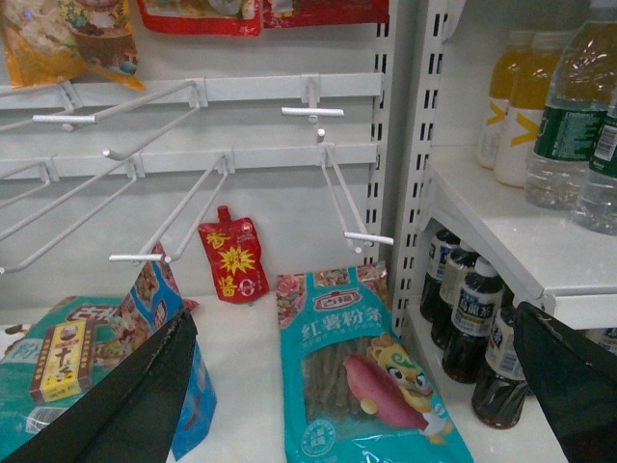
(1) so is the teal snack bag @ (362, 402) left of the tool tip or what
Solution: no
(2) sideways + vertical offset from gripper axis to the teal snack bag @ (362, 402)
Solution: right by 49 mm, then down by 328 mm
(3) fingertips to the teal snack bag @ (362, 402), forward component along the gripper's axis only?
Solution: 223 mm
